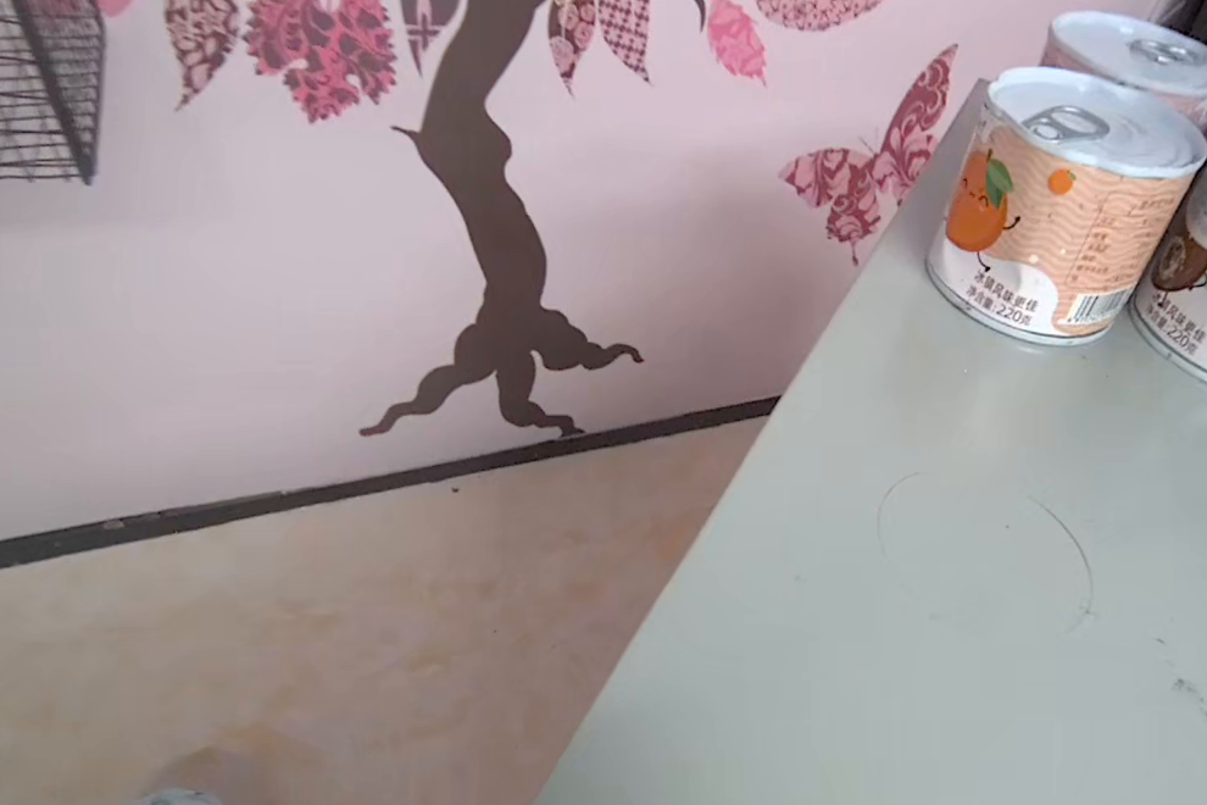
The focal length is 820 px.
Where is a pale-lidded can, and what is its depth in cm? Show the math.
Location: (1084, 160)
Endpoints: (994, 327), (1116, 84)
Apparent span = sqrt((1116 - 994)^2 + (327 - 84)^2) = 272 px
Physical span: about 9.4 cm
Depth = focal length * physical span / apparent span = 820 * 9.4 / 272 = 28.3 cm
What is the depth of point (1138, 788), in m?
0.185
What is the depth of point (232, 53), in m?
0.485
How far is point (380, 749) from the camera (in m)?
0.536
